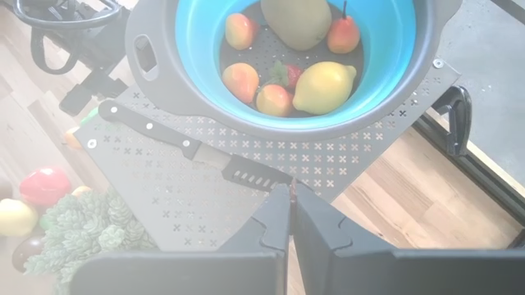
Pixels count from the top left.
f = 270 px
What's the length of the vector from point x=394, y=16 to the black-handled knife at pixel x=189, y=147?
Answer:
20.4 cm
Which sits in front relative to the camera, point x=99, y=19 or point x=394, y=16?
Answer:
point x=394, y=16
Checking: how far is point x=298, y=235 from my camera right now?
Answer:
8.7 cm
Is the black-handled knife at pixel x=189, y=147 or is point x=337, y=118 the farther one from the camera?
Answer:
the black-handled knife at pixel x=189, y=147
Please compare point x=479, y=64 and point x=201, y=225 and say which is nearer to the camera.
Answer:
point x=201, y=225
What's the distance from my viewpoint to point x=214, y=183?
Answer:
23.9 cm
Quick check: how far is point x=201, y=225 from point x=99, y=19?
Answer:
23.7 cm
